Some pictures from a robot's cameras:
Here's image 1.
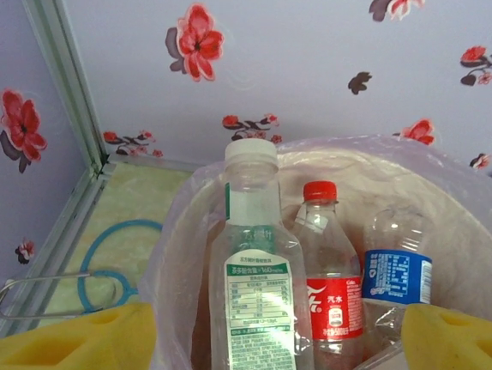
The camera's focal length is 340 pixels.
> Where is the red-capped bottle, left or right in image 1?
right
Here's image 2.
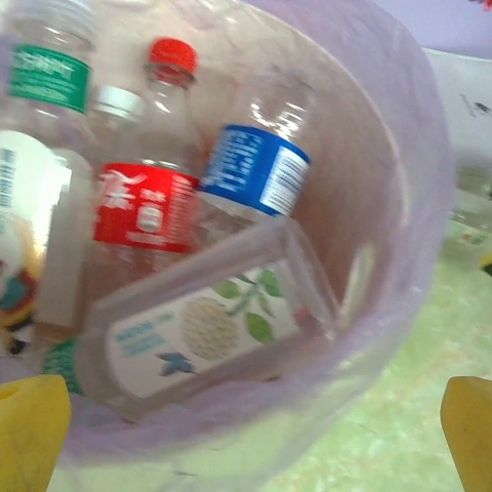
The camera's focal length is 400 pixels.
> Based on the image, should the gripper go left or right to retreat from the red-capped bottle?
right
